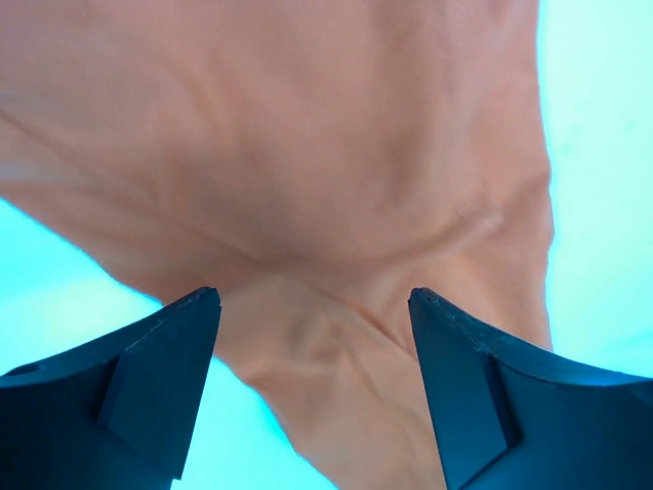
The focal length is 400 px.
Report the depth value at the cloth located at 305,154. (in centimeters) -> Approx. 16.6 centimeters
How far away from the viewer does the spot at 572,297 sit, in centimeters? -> Approx. 24.9 centimeters
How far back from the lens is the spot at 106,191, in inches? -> Approx. 6.0 inches
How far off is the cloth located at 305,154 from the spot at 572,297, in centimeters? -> Approx. 19.6 centimeters
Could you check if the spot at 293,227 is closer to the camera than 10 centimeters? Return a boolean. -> False
